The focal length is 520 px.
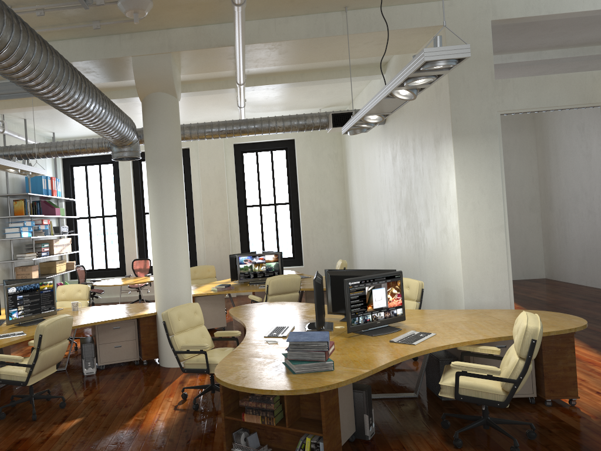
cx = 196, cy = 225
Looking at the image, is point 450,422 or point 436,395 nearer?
point 450,422

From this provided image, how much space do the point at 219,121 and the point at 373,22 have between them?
3.58 m

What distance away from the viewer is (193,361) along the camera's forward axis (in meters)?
5.37

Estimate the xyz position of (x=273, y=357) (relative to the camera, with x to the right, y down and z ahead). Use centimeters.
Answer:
(64, 111, 438)

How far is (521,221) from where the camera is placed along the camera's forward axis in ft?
42.3

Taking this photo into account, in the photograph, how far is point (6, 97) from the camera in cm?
744

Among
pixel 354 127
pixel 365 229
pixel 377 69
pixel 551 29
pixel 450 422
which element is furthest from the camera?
pixel 365 229

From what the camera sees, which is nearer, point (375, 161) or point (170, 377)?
point (170, 377)

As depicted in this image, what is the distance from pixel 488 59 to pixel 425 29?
2.72 feet

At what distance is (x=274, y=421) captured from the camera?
12.6 feet

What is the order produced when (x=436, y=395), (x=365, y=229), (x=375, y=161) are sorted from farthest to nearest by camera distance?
1. (x=365, y=229)
2. (x=375, y=161)
3. (x=436, y=395)

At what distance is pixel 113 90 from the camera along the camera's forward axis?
943cm

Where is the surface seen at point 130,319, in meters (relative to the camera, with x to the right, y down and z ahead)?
(-0.88, 1.25, 6.92)

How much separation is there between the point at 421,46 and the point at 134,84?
183 inches

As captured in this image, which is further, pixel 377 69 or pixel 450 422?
pixel 377 69

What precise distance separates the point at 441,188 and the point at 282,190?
14.5 metres

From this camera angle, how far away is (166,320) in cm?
553

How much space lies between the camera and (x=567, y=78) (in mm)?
6267

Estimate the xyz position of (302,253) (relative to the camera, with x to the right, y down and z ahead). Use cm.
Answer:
(275, 74, 1351)

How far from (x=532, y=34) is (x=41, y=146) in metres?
8.70

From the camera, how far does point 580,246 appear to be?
11433 mm

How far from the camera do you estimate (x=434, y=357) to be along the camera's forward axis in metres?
5.28

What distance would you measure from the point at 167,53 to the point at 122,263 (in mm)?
8131
